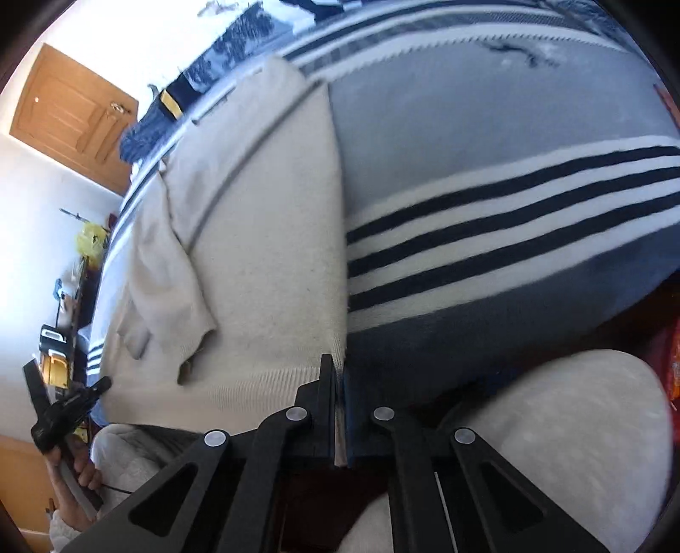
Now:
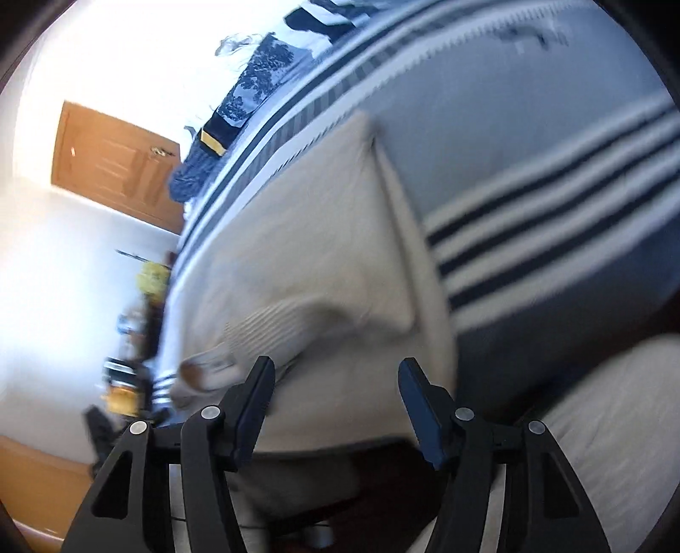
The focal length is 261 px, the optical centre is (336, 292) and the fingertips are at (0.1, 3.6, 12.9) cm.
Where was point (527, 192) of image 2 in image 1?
[478, 197]
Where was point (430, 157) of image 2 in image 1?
[384, 146]
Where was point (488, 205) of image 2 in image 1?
[435, 204]
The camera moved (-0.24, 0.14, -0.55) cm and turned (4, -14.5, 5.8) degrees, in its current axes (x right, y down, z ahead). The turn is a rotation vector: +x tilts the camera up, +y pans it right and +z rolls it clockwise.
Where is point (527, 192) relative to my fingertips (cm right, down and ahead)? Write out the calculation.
Match in image 1: (478, 197)
Lens distortion: too large to triangulate
Depth by eye: about 11.5 cm
Right of the camera: about 11.3 cm
Down from the camera: about -5.9 cm
Offset = (right, down, depth) - fingertips = (11.3, -5.9, 11.5) - (0.1, 3.6, 12.9) = (11.2, -9.5, -1.4) cm
If I closed now, would that point be between the fingertips? no
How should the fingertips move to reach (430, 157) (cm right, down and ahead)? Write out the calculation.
Match in image 1: (384, 146)
Lens distortion: too large to triangulate
Depth by eye: about 17.1 cm
Right of the camera: about 7.2 cm
Down from the camera: about -10.3 cm
Offset = (right, down, depth) - fingertips = (7.2, -10.3, 17.1) - (0.1, 3.6, 12.9) = (7.1, -13.9, 4.2) cm
If I closed now, would that point be between the fingertips? no
